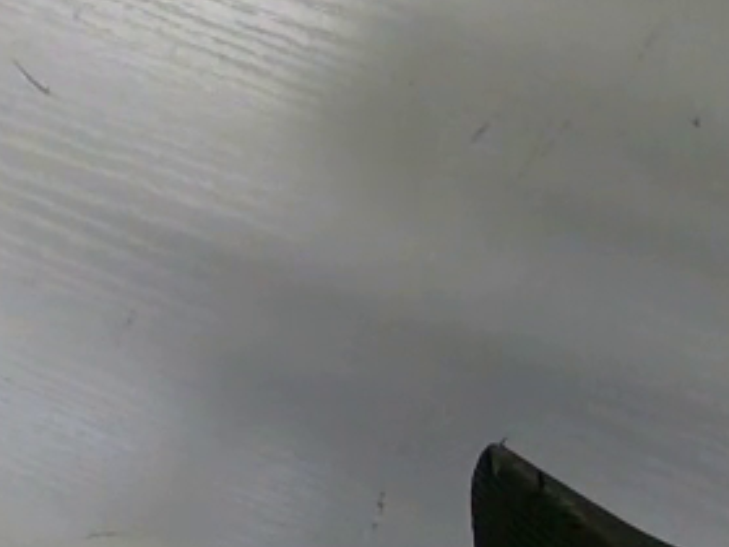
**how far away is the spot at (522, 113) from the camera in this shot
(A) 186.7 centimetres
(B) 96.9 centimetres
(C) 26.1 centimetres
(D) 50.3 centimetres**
(C) 26.1 centimetres

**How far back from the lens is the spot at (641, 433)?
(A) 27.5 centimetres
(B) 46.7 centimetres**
(A) 27.5 centimetres

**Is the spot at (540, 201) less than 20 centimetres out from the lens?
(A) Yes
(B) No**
(B) No

